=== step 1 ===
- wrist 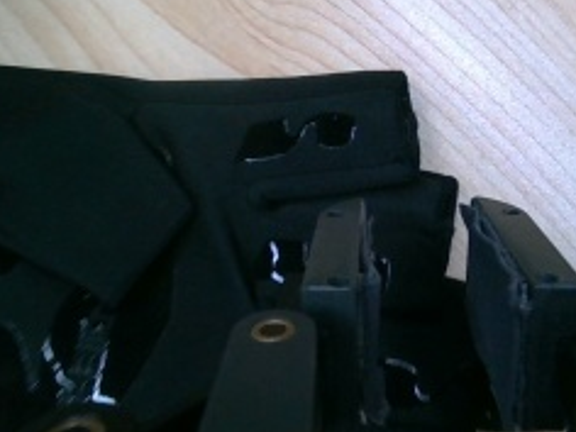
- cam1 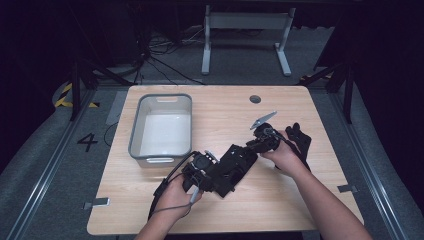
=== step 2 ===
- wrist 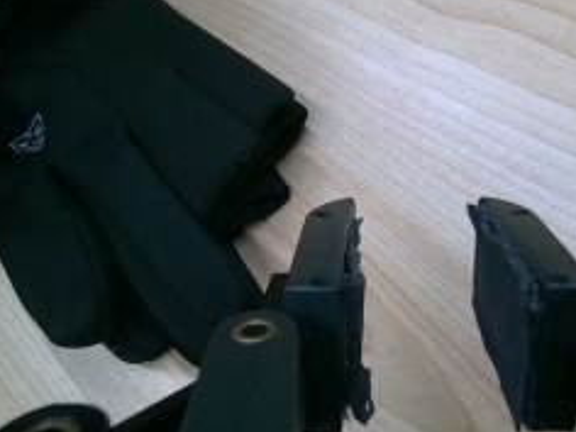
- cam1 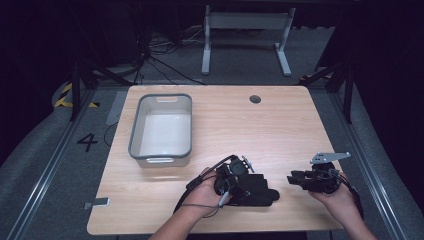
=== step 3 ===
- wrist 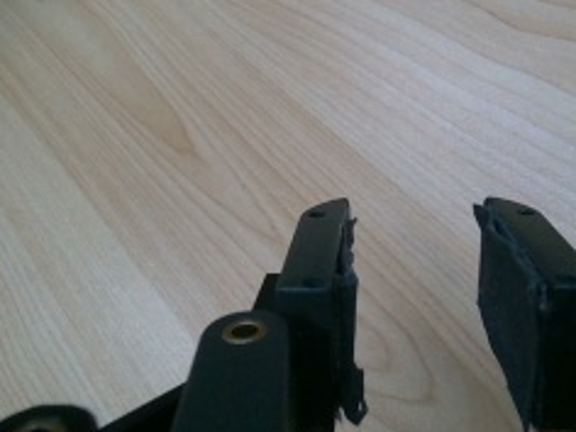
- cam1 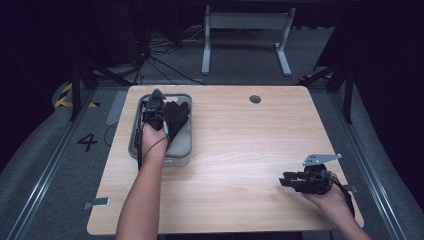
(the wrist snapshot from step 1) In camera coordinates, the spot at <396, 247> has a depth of 10.7 centimeters.
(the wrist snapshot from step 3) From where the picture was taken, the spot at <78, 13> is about 25.9 centimeters away.
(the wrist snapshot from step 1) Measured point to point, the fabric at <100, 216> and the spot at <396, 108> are 7.1 centimeters apart.
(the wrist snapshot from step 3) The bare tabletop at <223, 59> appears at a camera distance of 21.2 centimeters.
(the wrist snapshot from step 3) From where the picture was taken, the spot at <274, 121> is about 18.9 centimeters away.
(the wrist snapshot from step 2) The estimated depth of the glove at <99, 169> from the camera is 17.5 centimeters.
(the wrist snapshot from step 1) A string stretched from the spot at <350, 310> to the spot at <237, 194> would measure 5.6 centimeters.
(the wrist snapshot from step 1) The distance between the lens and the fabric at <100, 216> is 12.7 centimeters.
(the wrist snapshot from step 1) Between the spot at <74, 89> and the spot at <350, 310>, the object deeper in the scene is the spot at <74, 89>.
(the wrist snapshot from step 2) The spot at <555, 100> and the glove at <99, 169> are 14.7 centimeters apart.
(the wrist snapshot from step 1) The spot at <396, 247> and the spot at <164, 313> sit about 5.0 centimeters from each other.
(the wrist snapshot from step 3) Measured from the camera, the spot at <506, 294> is 8.2 centimeters away.
